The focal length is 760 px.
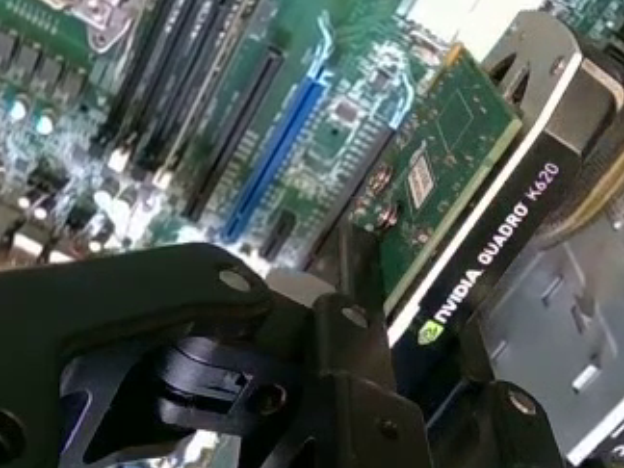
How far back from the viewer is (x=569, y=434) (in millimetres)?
250

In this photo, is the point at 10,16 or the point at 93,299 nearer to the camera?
the point at 93,299

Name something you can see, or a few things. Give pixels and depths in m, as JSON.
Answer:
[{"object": "gpu", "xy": [459, 205], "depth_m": 0.126}]

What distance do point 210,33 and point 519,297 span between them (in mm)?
176

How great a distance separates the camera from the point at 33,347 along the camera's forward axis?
0.08m

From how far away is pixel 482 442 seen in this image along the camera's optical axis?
114 millimetres

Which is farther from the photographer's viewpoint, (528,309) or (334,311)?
(528,309)

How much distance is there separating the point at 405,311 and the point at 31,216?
0.962 feet

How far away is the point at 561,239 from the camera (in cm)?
28.0

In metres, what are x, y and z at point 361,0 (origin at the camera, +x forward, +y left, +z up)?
(0.329, -0.021, 0.097)

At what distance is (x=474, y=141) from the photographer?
131 millimetres

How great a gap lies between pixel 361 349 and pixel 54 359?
4.7 centimetres

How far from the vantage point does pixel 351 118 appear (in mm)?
350

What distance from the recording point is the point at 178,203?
1.228 feet

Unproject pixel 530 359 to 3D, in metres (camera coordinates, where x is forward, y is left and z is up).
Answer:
(0.301, -0.089, -0.051)

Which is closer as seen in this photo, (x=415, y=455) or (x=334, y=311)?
(x=415, y=455)

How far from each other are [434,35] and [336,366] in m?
0.25

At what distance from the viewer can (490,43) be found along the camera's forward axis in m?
0.33
